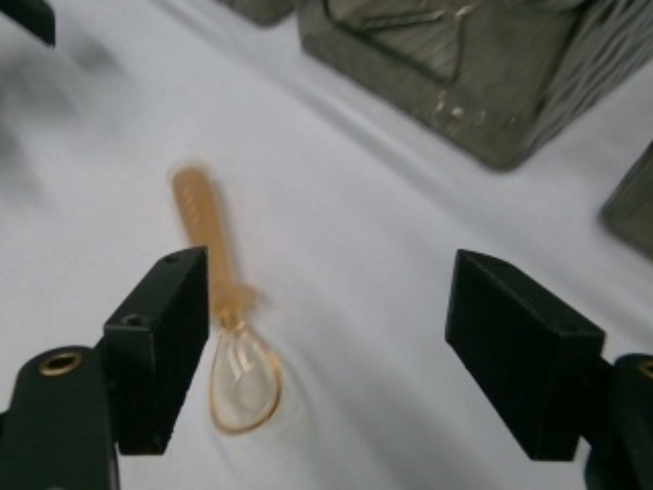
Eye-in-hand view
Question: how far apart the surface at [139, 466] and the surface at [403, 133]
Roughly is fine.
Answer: About 18 cm

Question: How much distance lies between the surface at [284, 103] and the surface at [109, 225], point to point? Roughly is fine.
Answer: About 11 cm

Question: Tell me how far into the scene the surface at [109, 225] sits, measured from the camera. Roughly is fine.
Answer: About 21 cm

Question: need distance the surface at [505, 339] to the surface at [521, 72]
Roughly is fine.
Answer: About 12 cm

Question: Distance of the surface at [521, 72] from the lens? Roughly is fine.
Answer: About 17 cm

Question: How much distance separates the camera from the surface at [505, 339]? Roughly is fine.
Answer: About 8 cm

